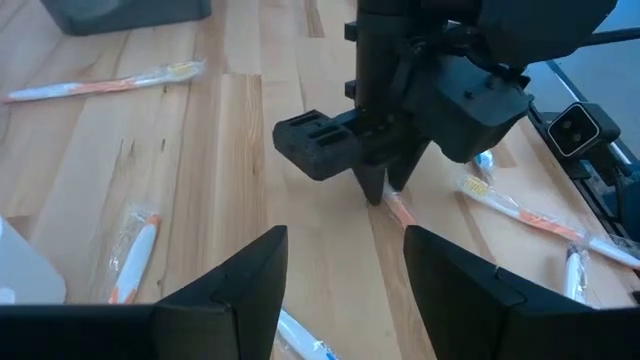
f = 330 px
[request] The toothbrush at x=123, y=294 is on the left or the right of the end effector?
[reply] Left
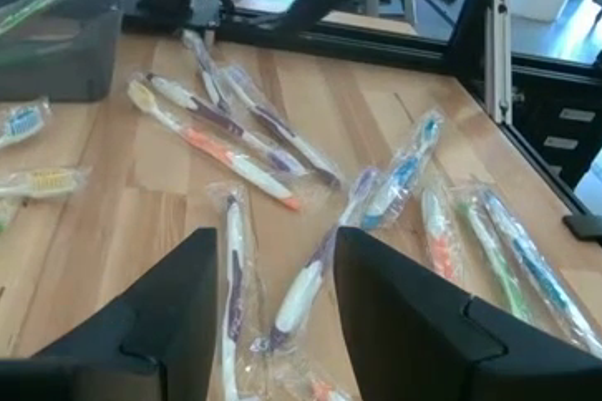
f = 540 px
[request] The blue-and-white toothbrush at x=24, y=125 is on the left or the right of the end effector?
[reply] Left
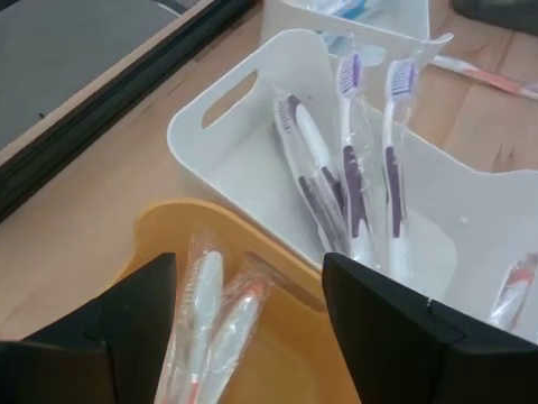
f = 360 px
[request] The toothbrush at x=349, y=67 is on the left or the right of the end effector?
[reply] Right
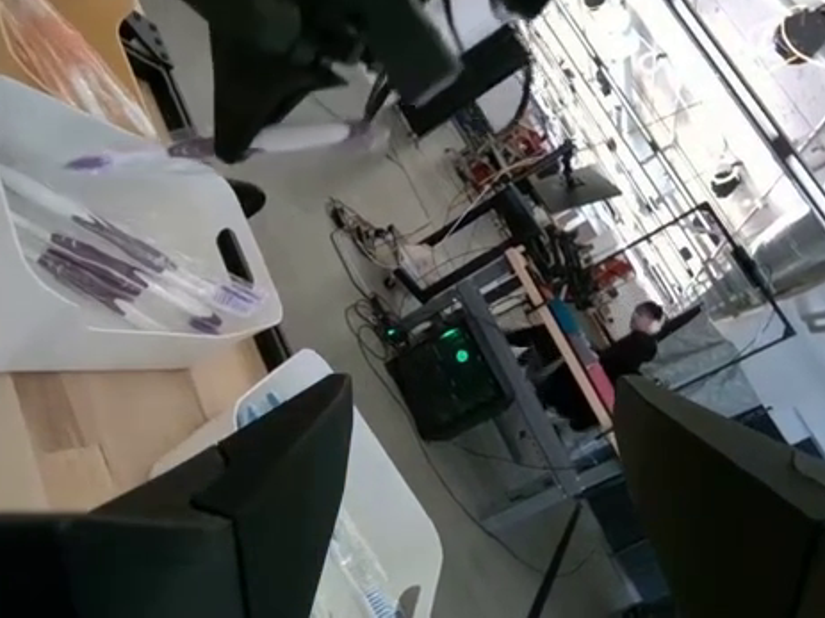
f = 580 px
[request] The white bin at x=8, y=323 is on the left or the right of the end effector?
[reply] Left
